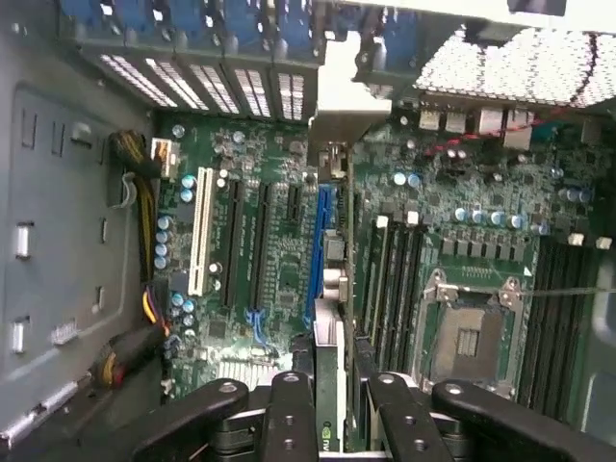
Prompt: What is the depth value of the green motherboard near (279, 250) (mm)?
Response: ~268mm

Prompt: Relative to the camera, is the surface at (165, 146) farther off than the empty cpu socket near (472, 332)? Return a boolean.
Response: false

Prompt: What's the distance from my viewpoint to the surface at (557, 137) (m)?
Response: ~0.267m

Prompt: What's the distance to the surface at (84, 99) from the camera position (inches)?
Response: ~7.0in

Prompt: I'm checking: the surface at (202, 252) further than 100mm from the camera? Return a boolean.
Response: true

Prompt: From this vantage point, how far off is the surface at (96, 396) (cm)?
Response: ~18.9cm

